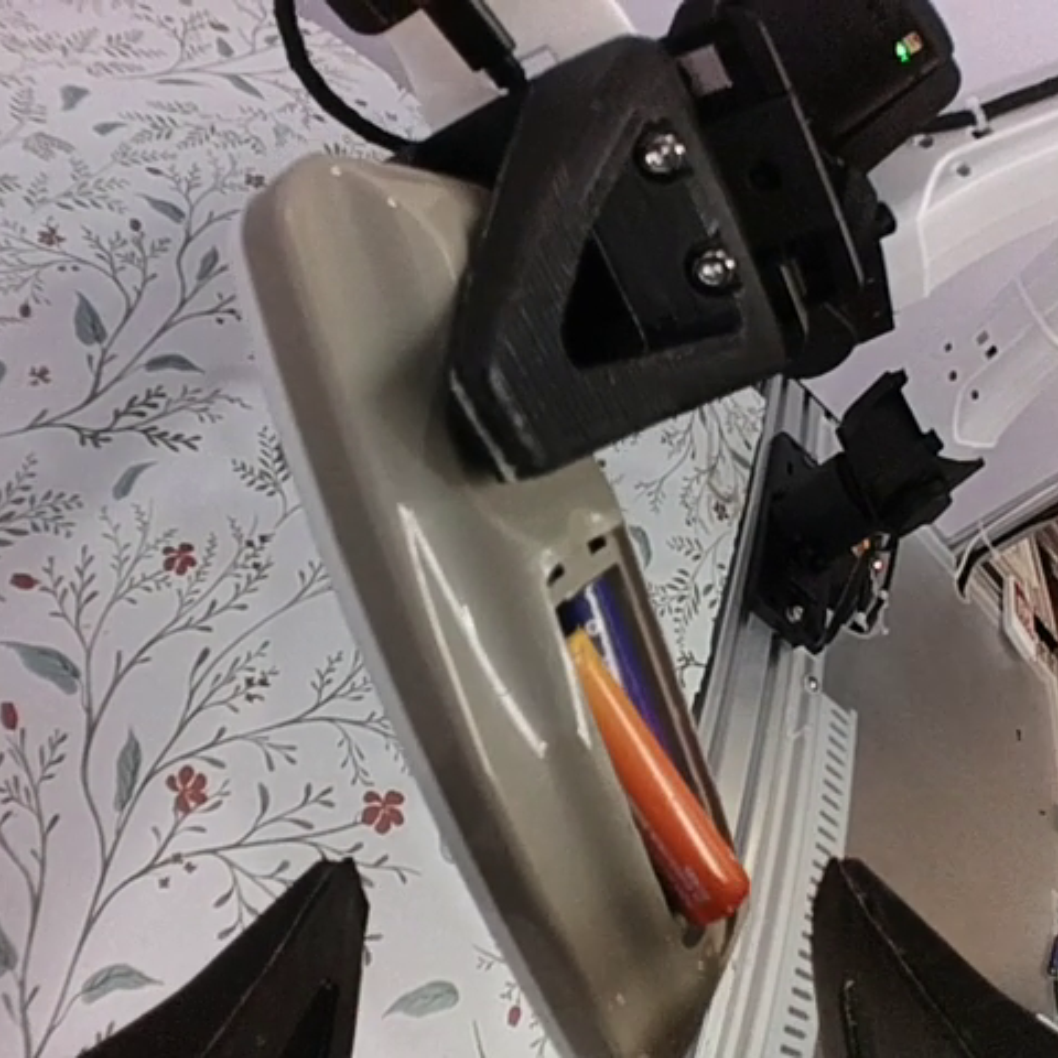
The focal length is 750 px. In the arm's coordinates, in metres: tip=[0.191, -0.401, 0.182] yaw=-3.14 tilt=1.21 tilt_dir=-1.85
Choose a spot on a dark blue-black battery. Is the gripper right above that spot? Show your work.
Dark blue-black battery: at (607, 633)
Spot straight below the gripper: (589, 906)
Offset right in the picture ~ -0.011 m (as if seen from straight overhead; perspective puts the point's pixel right of the landing spot)
Offset up in the picture ~ 0.032 m
Picture right, in the arm's axes = (cos(yaw), sin(yaw)) = (cos(-3.14), sin(-3.14)) = (-1.000, -0.002)
Picture up, in the arm's axes = (-sin(yaw), cos(yaw)) = (0.002, -1.000)
Move = offset right * picture right + offset up * picture up = -0.011 * (-1.000, -0.002) + 0.032 * (0.002, -1.000) = (0.011, -0.032) m
New position = tip + move = (0.191, -0.401) + (0.011, -0.032) = (0.202, -0.433) m
Length of the move = sqrt(0.011**2 + (-0.032)**2) = 0.034 m
Lined up (within 0.02 m)? 0.034 >= 0.02, so no
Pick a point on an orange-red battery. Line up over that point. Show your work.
Orange-red battery: at (649, 772)
Spot straight below the gripper: (589, 906)
Offset right in the picture ~ -0.003 m
Offset up in the picture ~ 0.015 m
Picture right, in the arm's axes = (cos(yaw), sin(yaw)) = (cos(-3.14), sin(-3.14)) = (-1.000, -0.002)
Picture up, in the arm's axes = (-sin(yaw), cos(yaw)) = (0.002, -1.000)
Move = offset right * picture right + offset up * picture up = -0.003 * (-1.000, -0.002) + 0.015 * (0.002, -1.000) = (0.003, -0.015) m
New position = tip + move = (0.191, -0.401) + (0.003, -0.015) = (0.194, -0.416) m
Length of the move = sqrt(0.003**2 + (-0.015)**2) = 0.015 m
Lined up before moving (within 0.02 m)? 0.015 < 0.02, so yes
